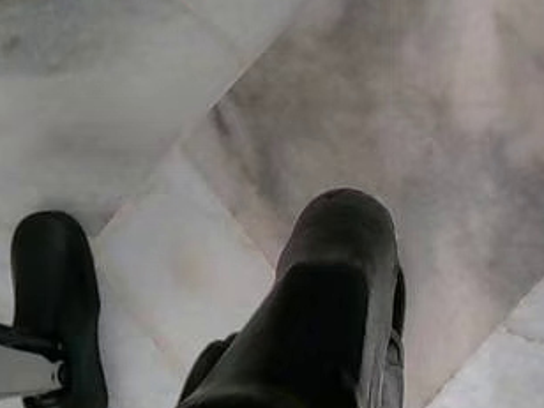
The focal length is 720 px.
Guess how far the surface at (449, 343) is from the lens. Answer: About 611 mm.
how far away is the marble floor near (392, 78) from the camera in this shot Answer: It's 610 mm away.
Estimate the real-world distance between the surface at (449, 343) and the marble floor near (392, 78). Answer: It's about 234 mm.
